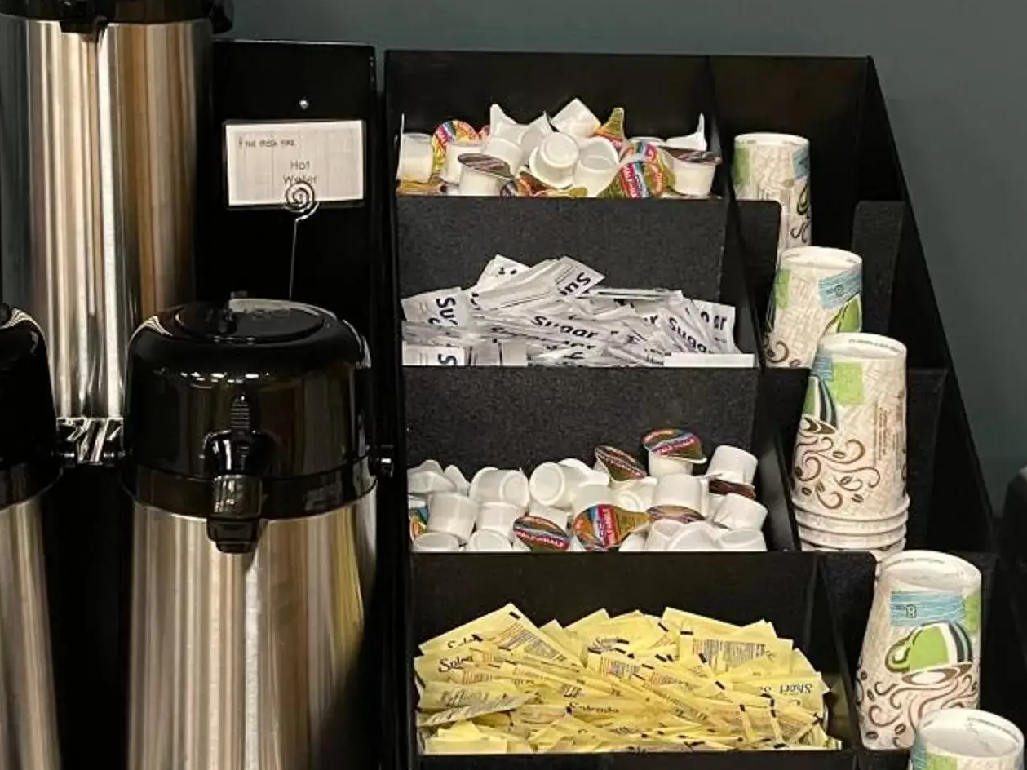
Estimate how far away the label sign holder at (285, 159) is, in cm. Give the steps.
Edges: (223, 165), (365, 163)
True span ≈ 10.2 cm
Apparent span = √((365 − 223)² + (165 − 163)²) = 142 px
Focal length ≈ 1780 px
Depth = focal length × true span / apparent span = 1780 × 10.2 / 142 = 127.9 cm
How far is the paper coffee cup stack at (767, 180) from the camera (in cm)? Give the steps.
Edges: (780, 132), (781, 249)
True span ≈ 9.3 cm
Apparent span = √((781 − 780)² + (249 − 132)²) = 117 px
Depth = focal length × true span / apparent span = 1780 × 9.3 / 117 = 141.5 cm
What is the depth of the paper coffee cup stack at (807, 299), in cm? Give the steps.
Edges: (805, 245), (805, 367)
True span ≈ 9.2 cm
Apparent span = 367 − 245 = 122 px
Depth = focal length × true span / apparent span = 1780 × 9.2 / 122 = 134.2 cm
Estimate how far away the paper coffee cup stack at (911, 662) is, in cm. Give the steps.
Edges: (913, 550), (907, 748)
True span ≈ 12.7 cm
Apparent span = √((913 − 907)² + (748 − 550)²) = 198 px
Depth = focal length × true span / apparent span = 1780 × 12.7 / 198 = 114.2 cm
